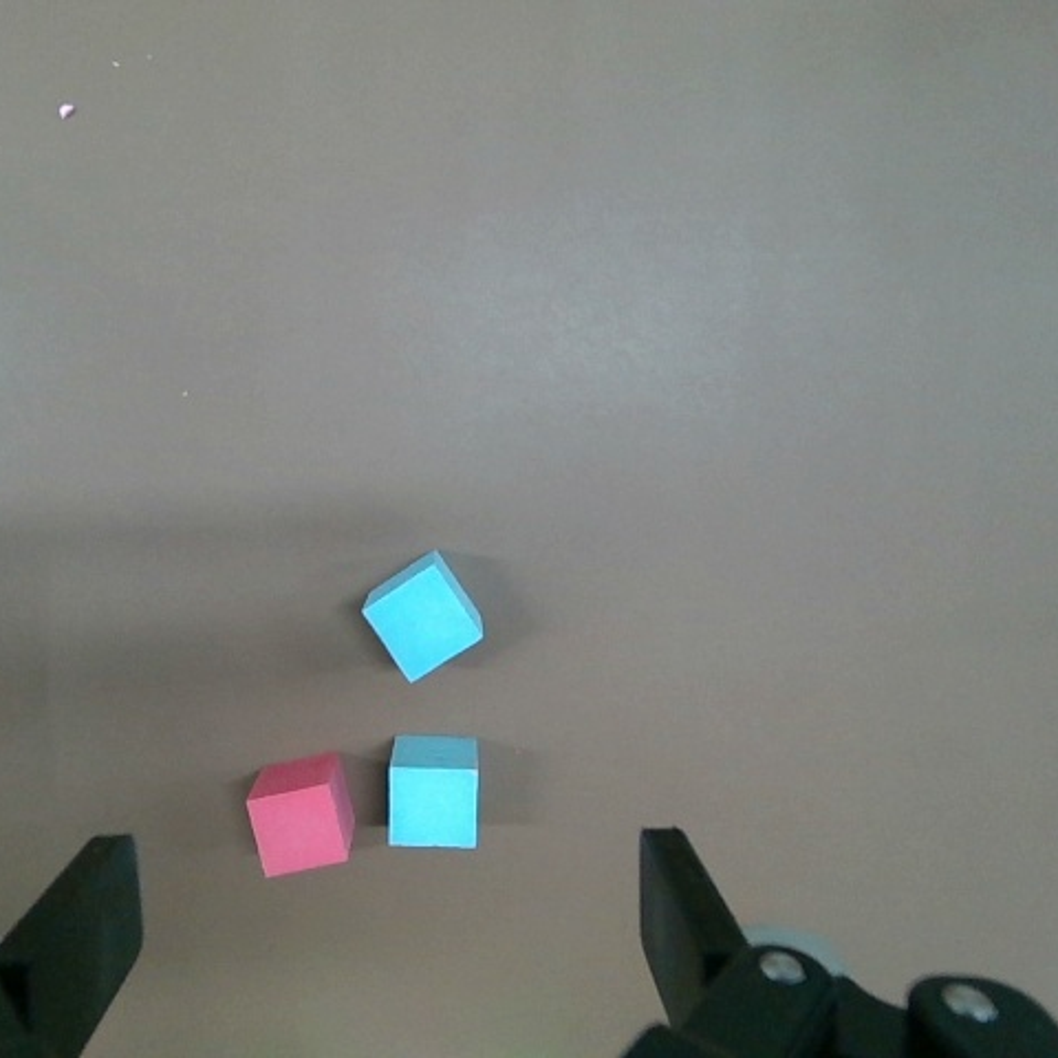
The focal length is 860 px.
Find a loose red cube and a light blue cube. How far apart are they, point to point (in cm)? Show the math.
Loose red cube: at (300, 814), depth: about 59.2 cm
Light blue cube: at (435, 792), depth: about 59.2 cm
Difference in the image plane: about 9.5 cm
Depth difference = 59.2 - 59.2 = 0.0 cm
Straight-line distance = sqrt(difference in the image plane^2 + depth difference^2) = sqrt(9.5^2 + 0.0^2) = 9.5 cm
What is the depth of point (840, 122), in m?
0.576
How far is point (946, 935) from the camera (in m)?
0.666
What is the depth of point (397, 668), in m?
0.635
